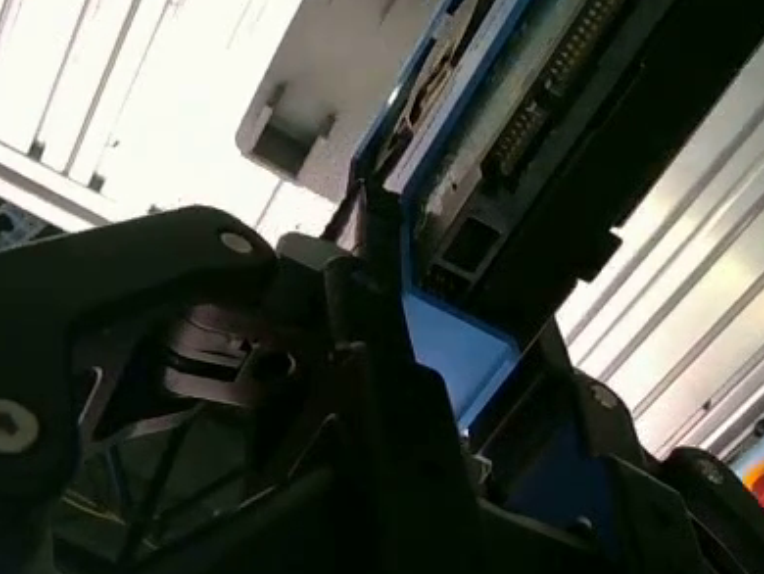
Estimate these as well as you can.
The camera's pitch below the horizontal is 62 deg.
